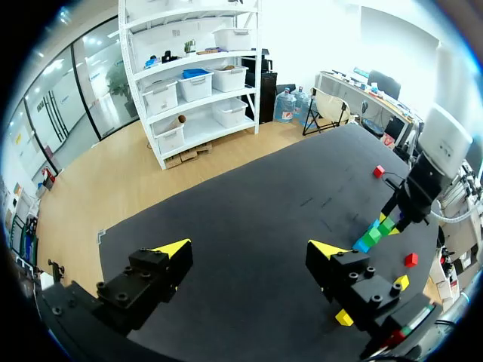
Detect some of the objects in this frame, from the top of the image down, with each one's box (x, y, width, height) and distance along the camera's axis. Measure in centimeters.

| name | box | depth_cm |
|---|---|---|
| white metal shelf | [134, 51, 123, 30] | 82.5 |
| white plastic bin | [208, 66, 40, 26] | 121.4 |
| white plastic bin | [178, 72, 35, 30] | 108.3 |
| white plastic bin | [143, 80, 35, 35] | 96.3 |
| large water bottle | [274, 87, 22, 36] | 178.6 |
| white metal shelf | [146, 87, 110, 38] | 112.3 |
| beige folding chair | [303, 87, 48, 49] | 129.3 |
| white plastic bin | [212, 98, 36, 30] | 147.7 |
| white metal shelf | [161, 117, 94, 43] | 155.3 |
| white plastic bin | [154, 124, 31, 30] | 130.1 |
| red cube | [373, 165, 12, 13] | 41.1 |
| green cube | [362, 228, 20, 19] | 23.9 |

